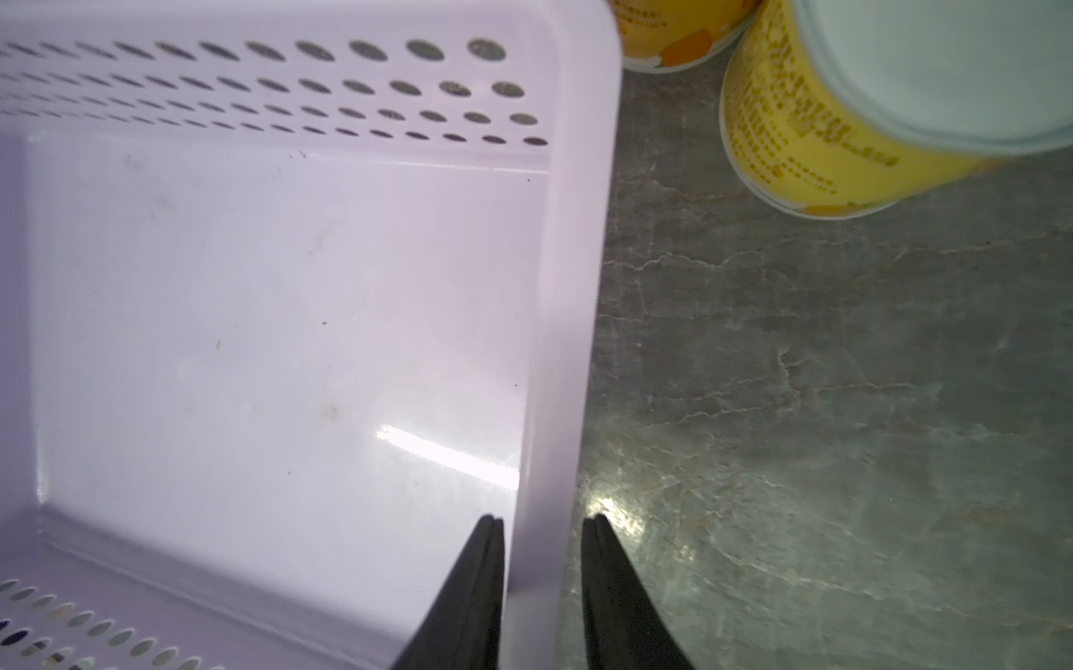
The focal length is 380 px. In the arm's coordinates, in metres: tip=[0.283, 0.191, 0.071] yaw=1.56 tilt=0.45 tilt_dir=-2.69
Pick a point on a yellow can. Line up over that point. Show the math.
Yellow can: at (813, 159)
Spot straight below the gripper: (540, 541)
Gap right in the picture: about 0.067 m
Gap up in the picture: about 0.092 m
Picture right, in the arm's axes = (cos(yaw), sin(yaw)) = (cos(1.56), sin(1.56)) = (0.011, 1.000)
Picture up, in the arm's axes = (-sin(yaw), cos(yaw)) = (-1.000, 0.011)
Move = gap right * picture right + gap up * picture up = 0.067 * (0.011, 1.000) + 0.092 * (-1.000, 0.011) = (-0.091, 0.068) m
New position = tip + move = (0.283, 0.191) + (-0.091, 0.068) = (0.192, 0.259) m
Distance to move = sqrt((-0.091)^2 + 0.068^2) = 0.114 m
Lined up already (within 0.02 m)? 0.114 >= 0.02, so no
